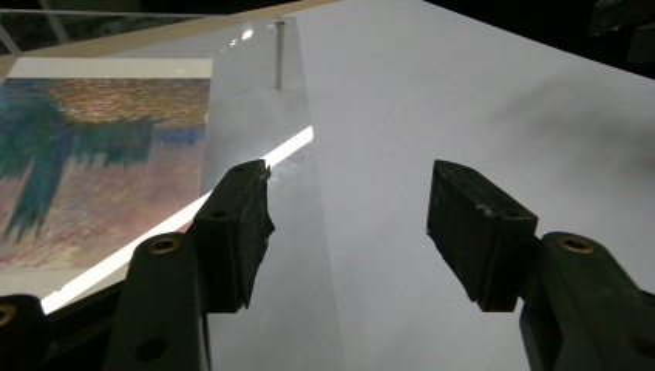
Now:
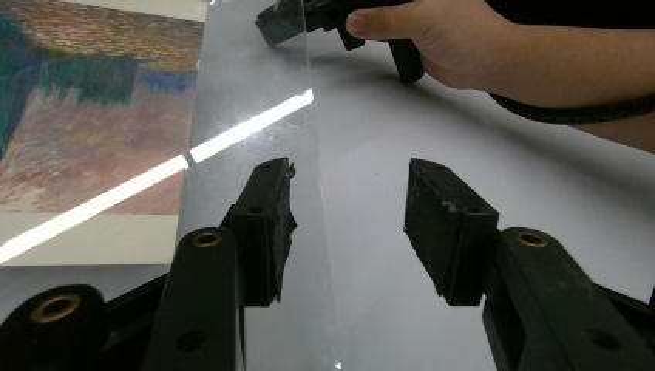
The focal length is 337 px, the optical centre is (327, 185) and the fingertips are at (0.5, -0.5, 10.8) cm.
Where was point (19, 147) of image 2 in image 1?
[57, 212]
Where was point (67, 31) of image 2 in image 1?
[94, 104]
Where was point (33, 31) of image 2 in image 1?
[67, 108]
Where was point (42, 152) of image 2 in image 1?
[75, 214]
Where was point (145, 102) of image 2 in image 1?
[161, 159]
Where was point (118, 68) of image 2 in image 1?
[136, 131]
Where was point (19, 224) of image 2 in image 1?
[57, 281]
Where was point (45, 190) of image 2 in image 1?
[78, 248]
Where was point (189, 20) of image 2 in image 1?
[197, 79]
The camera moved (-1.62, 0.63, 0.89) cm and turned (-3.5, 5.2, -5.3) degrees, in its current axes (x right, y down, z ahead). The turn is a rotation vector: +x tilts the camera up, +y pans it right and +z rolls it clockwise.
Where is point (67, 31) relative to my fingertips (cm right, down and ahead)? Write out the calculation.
In image 1: (94, 104)
Lens distortion: small
With the camera's turn undone = (94, 104) rotated by (3.5, -5.2, 5.3) degrees = (51, 50)
Shift in y = 50 - 31 = 19 px
Pixels from centre = 50 - 185 = -135 px
Depth = (focal length * move down - pixels from centre * move ahead) / shift = (337 * 0.63 - (-135) * 0.89) / 19 = (212.31 - (-120.15)) / 19 = 332.46 / 19 = 17.5 cm
Right of the camera ~ -13.7 cm
Down from the camera ~ -8.1 cm
From the fingertips = (right, down, depth) - fingertips = (-13.7, -8.1, 17.5) - (0.5, -0.5, 10.8) = (-14.2, -7.6, 6.7) cm
Between the fingers? no
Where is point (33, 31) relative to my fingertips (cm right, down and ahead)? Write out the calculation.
In image 1: (67, 108)
Lens distortion: small
With the camera's turn undone = (67, 108) rotated by (3.5, -5.2, 5.3) degrees = (19, 51)
Shift in y = 51 - 31 = 20 px
Pixels from centre = 51 - 185 = -134 px
Depth = (focal length * move down - pixels from centre * move ahead) / shift = (337 * 0.63 - (-134) * 0.89) / 20 = (212.31 - (-119.26)) / 20 = 331.57 / 20 = 16.6 cm
Right of the camera ~ -14.7 cm
Down from the camera ~ -7.7 cm
From the fingertips = (right, down, depth) - fingertips = (-14.7, -7.7, 16.6) - (0.5, -0.5, 10.8) = (-15.2, -7.2, 5.8) cm
Between the fingers? no
